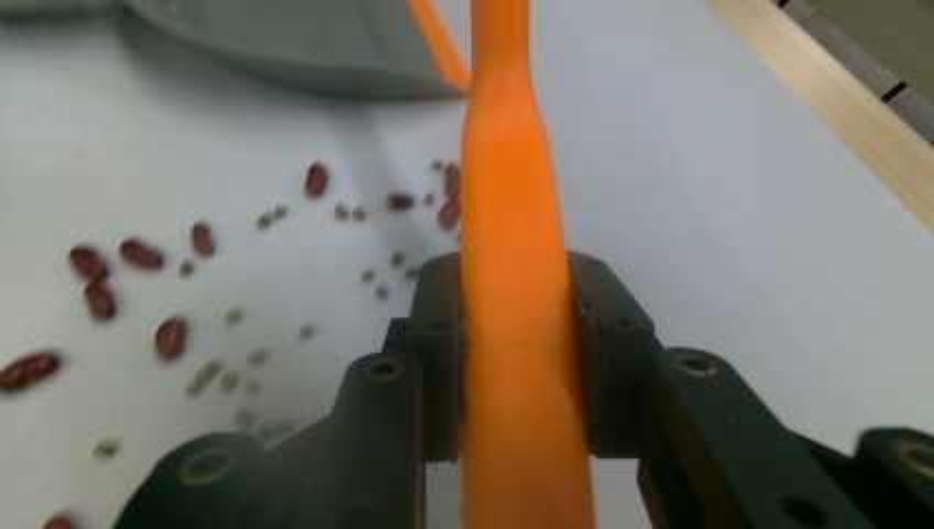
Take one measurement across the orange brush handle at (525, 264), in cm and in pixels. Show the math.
True size: about 1.9 cm
Endpoints: (463, 265), (564, 264)
Apparent size = sqrt((564 - 463)^2 + (265 - 264)^2) = 101 px
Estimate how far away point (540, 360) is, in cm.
8.1
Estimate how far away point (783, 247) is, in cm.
21.8
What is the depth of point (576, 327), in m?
0.09
